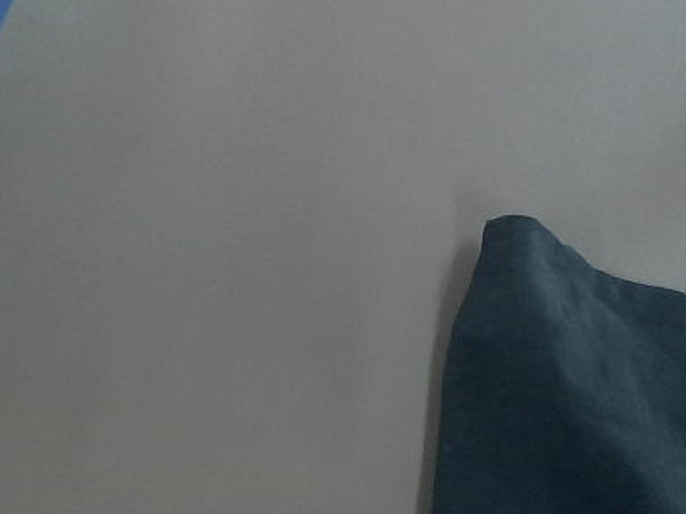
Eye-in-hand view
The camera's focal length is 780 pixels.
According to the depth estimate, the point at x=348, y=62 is thirty-two centimetres from the camera.
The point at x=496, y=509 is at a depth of twenty-six centimetres.
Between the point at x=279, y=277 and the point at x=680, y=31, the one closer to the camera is the point at x=279, y=277.
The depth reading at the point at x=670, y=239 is thirty-one centimetres.
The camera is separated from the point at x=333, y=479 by twenty-six centimetres.
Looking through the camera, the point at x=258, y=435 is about twenty-seven centimetres away.
